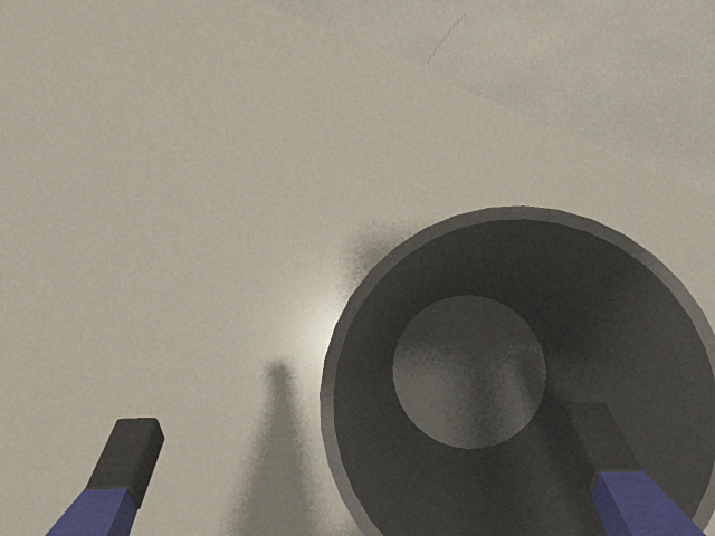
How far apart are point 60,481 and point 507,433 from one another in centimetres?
16.8

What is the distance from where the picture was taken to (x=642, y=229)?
0.617 ft

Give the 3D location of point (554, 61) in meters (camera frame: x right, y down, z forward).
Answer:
(0.077, -0.080, 0.199)

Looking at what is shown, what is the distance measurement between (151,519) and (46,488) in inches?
1.68

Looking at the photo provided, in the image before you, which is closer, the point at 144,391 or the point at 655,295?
the point at 655,295

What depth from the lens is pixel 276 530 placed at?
186 millimetres

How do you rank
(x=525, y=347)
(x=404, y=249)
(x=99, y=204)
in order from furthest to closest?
(x=99, y=204) > (x=525, y=347) > (x=404, y=249)

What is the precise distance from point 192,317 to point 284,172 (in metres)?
0.07

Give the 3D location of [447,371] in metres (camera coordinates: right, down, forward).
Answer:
(0.032, 0.037, 0.184)

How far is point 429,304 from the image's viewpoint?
0.18 metres

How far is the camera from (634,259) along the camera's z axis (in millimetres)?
110

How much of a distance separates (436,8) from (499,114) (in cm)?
5.1

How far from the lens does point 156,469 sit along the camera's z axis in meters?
0.19

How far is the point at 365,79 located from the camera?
202 mm

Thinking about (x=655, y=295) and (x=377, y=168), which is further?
(x=377, y=168)

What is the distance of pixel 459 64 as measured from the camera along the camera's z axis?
0.661 ft

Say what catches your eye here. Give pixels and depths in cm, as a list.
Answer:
- cup [502, 371]: 18.2 cm

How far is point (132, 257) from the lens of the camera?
201 mm
